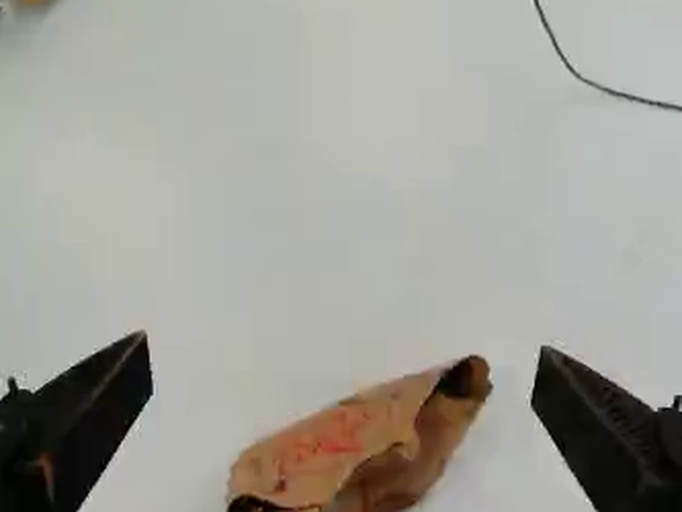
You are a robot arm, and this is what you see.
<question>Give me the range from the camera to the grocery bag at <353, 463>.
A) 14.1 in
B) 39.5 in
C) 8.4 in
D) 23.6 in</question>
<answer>D)</answer>
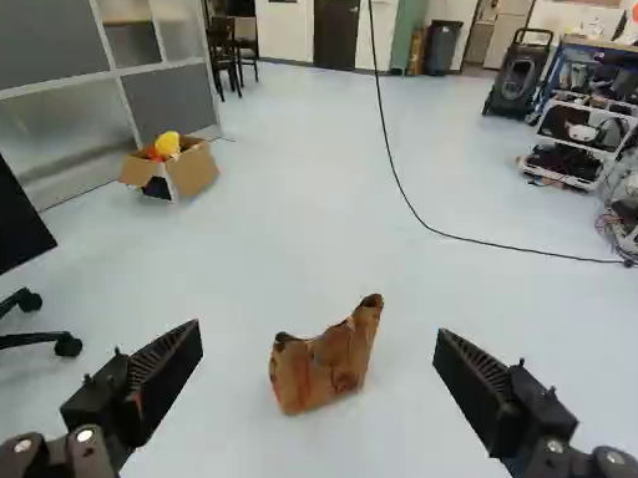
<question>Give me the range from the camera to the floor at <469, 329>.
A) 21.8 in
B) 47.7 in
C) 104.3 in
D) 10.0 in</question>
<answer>B)</answer>
